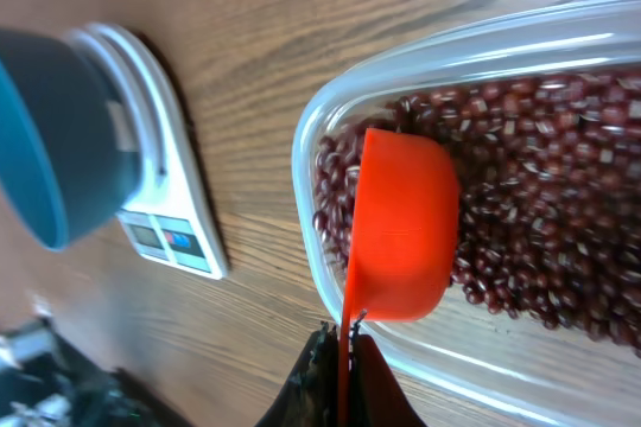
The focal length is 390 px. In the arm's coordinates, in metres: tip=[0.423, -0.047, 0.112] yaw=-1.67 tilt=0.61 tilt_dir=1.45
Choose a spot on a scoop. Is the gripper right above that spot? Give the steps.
Scoop: pixel (404, 242)
Going straight down, the gripper lands at: (392, 309)
Gap right in the picture ≈ 0.001 m
Gap up in the picture ≈ 0.020 m
Picture right, in the arm's axes = (cos(yaw), sin(yaw)) = (cos(-1.67), sin(-1.67)) = (-0.099, -0.995)
Picture up, in the arm's axes = (-sin(yaw), cos(yaw)) = (0.995, -0.099)
Move = gap right × picture right + gap up × picture up = 0.001 × (-0.099, -0.995) + 0.020 × (0.995, -0.099) = (0.020, -0.003) m
Goal = tip + move = (0.423, -0.047) + (0.020, -0.003) = (0.443, -0.050) m
Length of the move = √(0.020² + (-0.003)²) = 0.02022 m
Lined up (within 0.02 m)? 0.02022 ≥ 0.02, so no
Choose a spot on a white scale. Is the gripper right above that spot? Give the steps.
White scale: pixel (163, 217)
Going straight down, the gripper lands at: (392, 309)
Gap right in the picture ≈ -0.280 m
Gap up in the picture ≈ -0.076 m, after correcting for the viewing angle (in raw pixels, the point is above the landing spot)
Picture right, in the arm's axes = (cos(yaw), sin(yaw)) = (cos(-1.67), sin(-1.67)) = (-0.099, -0.995)
Picture up, in the arm's axes = (-sin(yaw), cos(yaw)) = (0.995, -0.099)
Move = gap right × picture right + gap up × picture up = -0.280 × (-0.099, -0.995) + (-0.076) × (0.995, -0.099) = (-0.048, 0.286) m
Goal = tip + move = (0.423, -0.047) + (-0.048, 0.286) = (0.375, 0.239) m
Length of the move = √((-0.048)² + 0.286²) = 0.290 m
Lined up (within 0.02 m)? 0.290 ≥ 0.02, so no
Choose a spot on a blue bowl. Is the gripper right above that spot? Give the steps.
Blue bowl: pixel (65, 173)
Going straight down, the gripper lands at: (392, 309)
Gap right in the picture ≈ -0.238 m
Gap up in the picture ≈ -0.006 m, after correcting for the viewing angle (in raw pixels, the point is above the landing spot)
Picture right, in the arm's axes = (cos(yaw), sin(yaw)) = (cos(-1.67), sin(-1.67)) = (-0.099, -0.995)
Picture up, in the arm's axes = (-sin(yaw), cos(yaw)) = (0.995, -0.099)
Move = gap right × picture right + gap up × picture up = -0.238 × (-0.099, -0.995) + (-0.006) × (0.995, -0.099) = (0.018, 0.237) m
Goal = tip + move = (0.423, -0.047) + (0.018, 0.237) = (0.441, 0.190) m
Length of the move = √(0.018² + 0.237²) = 0.238 m
Lined up (within 0.02 m)? 0.238 ≥ 0.02, so no
